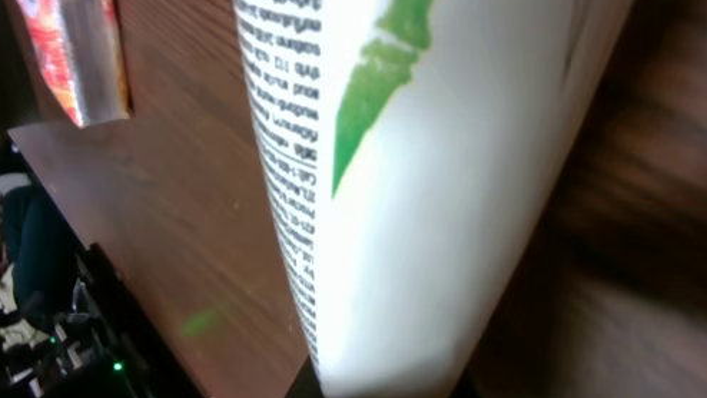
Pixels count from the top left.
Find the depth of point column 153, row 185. In camera coordinates, point column 153, row 185 has a depth of 0.276 m.
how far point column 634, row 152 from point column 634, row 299 The segment joining point column 634, row 152 and point column 634, row 299 has a length of 0.030 m.
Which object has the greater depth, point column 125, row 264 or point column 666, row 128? Comparing how far point column 125, row 264 and point column 666, row 128 are from the camera, the farther is point column 125, row 264.
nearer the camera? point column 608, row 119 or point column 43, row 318 Out of point column 608, row 119 and point column 43, row 318, closest to the camera is point column 608, row 119.
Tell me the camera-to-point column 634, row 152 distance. Measured from the camera, point column 634, row 152 is 0.077 m away.
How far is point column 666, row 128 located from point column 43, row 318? Measured point to point, point column 666, row 128 and point column 43, row 318 are 2.053 m apart.
